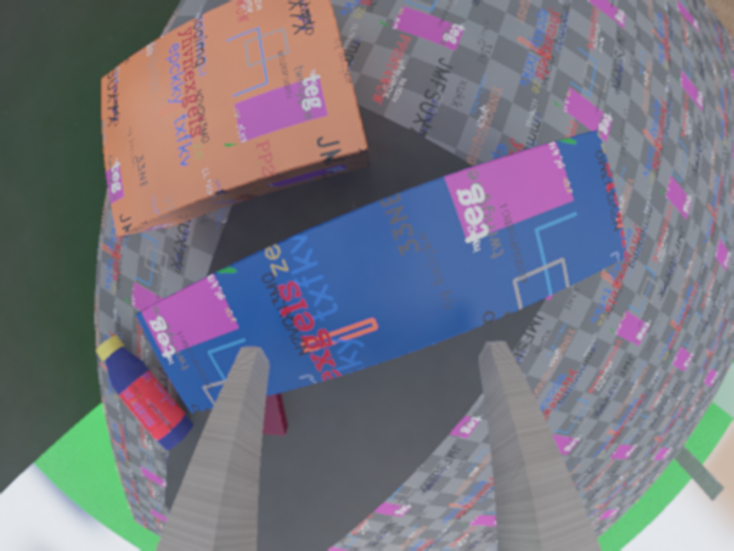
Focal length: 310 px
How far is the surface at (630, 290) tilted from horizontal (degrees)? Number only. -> 0
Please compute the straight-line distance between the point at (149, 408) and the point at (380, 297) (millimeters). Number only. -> 264
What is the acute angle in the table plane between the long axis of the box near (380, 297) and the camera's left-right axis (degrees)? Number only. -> 22
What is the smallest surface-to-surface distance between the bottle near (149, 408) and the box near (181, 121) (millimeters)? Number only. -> 133
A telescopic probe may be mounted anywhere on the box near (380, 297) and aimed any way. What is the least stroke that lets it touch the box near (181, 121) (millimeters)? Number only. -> 26
